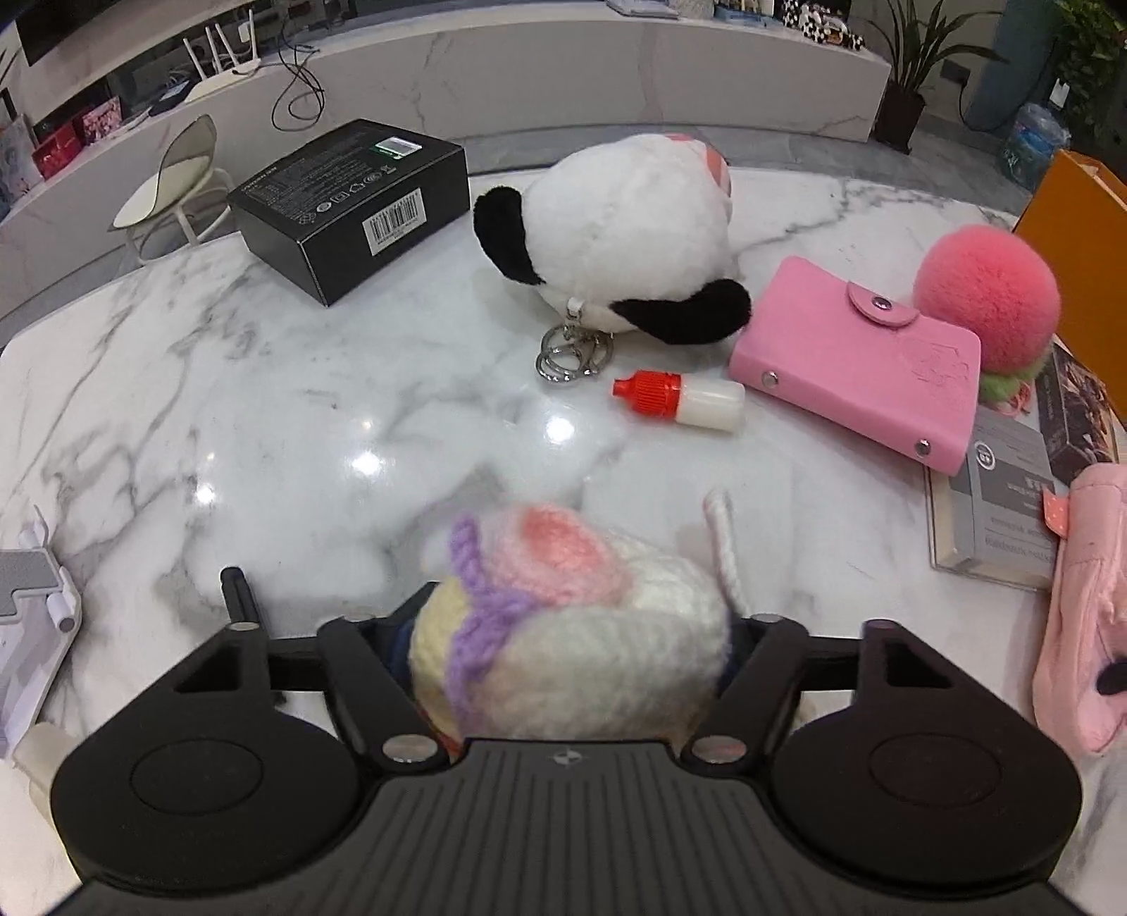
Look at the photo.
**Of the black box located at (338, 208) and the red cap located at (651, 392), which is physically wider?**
the black box

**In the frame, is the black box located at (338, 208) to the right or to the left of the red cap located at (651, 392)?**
left

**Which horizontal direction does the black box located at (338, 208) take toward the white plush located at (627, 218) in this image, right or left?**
right

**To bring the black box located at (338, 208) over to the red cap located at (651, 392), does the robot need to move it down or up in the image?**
down

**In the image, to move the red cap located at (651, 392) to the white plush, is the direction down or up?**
up

